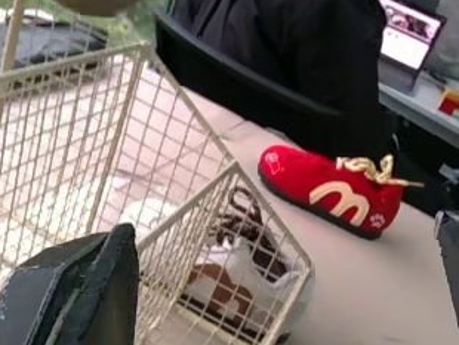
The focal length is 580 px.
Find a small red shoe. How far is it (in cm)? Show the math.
Position in the image: (345, 190)
Edge pixels: (276, 147), (399, 208)
Size in the image = sqrt((399 - 276)**2 + (208 - 147)**2) = 137 px
Real size ~ 15.0 cm
Distance from the camera = focal length * real size / size in the image = 580 * 15.0 / 137 = 63.5 cm
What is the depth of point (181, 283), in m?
0.393
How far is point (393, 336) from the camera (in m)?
0.482
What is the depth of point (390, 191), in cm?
61.4
